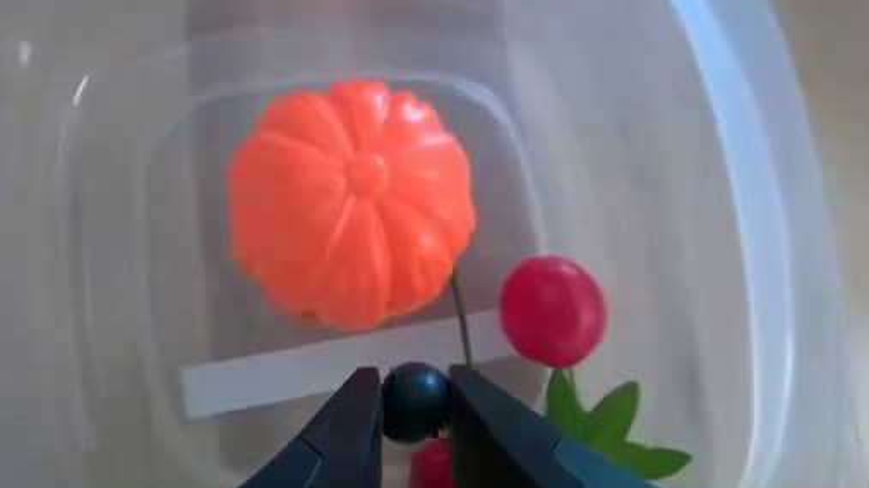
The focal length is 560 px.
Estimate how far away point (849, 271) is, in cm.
16.5
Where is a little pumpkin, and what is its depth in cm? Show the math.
Pixel: (352, 201)
Endpoints: (335, 84), (365, 328)
Span in the image = √((365 - 335)² + (328 - 84)²) = 246 px
Real span ≈ 5.0 cm
Distance = focal length · real span / span in the image = 560 · 5.0 / 246 = 11.4 cm
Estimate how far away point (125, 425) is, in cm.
13.5
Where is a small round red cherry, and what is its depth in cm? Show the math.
Pixel: (552, 309)
Endpoints: (553, 255), (553, 367)
Span in the image = 367 - 255 = 112 px
Real span ≈ 2.7 cm
Distance = focal length · real span / span in the image = 560 · 2.7 / 112 = 13.5 cm
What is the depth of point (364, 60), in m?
0.15
